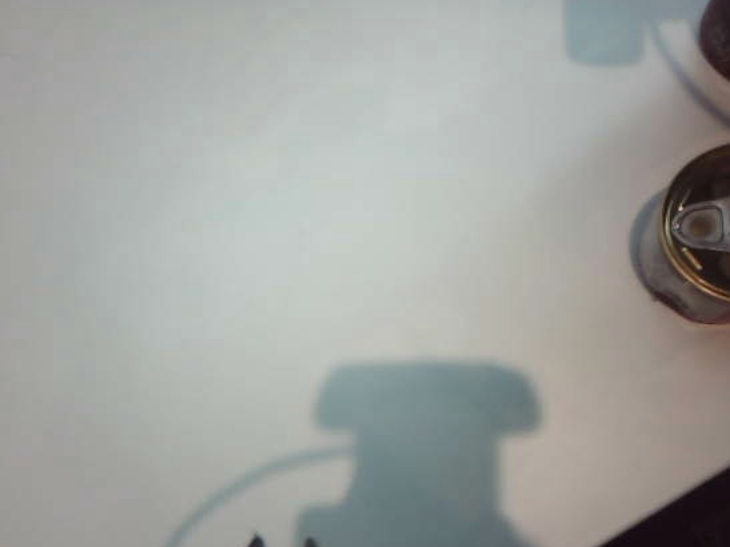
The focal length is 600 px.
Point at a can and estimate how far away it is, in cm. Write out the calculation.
Pixel: (697, 236)
Edges: (695, 159), (695, 320)
Span in the image = 320 - 159 = 161 px
True span ≈ 5.6 cm
Depth = focal length · true span / span in the image = 600 · 5.6 / 161 = 20.9 cm
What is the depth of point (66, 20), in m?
0.336
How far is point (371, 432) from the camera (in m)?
0.248
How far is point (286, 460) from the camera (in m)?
0.255
